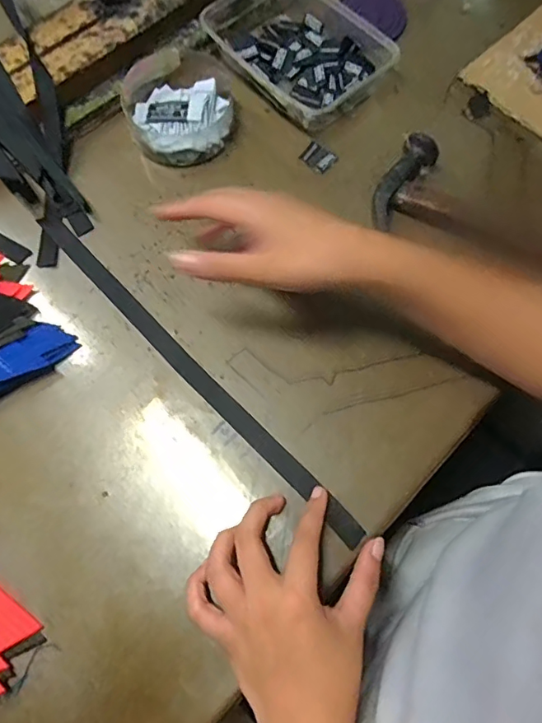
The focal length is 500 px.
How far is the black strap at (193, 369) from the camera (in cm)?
39.1
